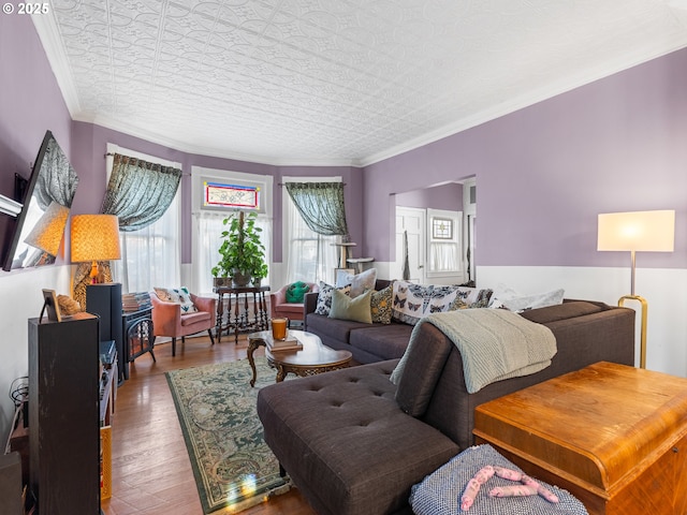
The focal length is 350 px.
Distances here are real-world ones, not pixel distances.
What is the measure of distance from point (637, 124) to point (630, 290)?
1.32 metres

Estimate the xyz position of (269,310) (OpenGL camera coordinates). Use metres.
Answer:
(-1.20, -0.87, -5.67)

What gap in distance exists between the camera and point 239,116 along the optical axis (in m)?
4.03

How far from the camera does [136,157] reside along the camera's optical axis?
442cm

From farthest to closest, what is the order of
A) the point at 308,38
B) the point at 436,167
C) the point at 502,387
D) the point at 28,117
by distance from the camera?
the point at 436,167
the point at 308,38
the point at 28,117
the point at 502,387

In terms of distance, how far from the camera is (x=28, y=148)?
2.14 m

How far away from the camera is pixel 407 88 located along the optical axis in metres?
3.39

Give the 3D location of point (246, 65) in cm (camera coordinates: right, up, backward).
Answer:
(-82, 162, -295)

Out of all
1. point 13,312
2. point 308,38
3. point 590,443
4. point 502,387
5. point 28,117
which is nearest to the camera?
point 590,443

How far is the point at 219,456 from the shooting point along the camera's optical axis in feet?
6.77

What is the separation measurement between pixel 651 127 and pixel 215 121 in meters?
4.26

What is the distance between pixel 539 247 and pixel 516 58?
1732mm

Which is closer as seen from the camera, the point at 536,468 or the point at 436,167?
the point at 536,468

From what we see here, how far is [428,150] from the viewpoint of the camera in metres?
4.73

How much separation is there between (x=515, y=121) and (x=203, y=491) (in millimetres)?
4094

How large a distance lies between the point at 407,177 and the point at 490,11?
2846mm

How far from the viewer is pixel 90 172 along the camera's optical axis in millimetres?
3916

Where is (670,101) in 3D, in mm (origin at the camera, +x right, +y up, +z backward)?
(2461, 1176, -2615)

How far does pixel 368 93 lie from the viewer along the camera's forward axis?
11.5 feet

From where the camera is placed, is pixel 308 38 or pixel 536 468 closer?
pixel 536 468

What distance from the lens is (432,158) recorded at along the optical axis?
4.68 metres

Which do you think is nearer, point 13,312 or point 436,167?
point 13,312

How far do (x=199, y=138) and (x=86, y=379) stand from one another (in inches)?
164
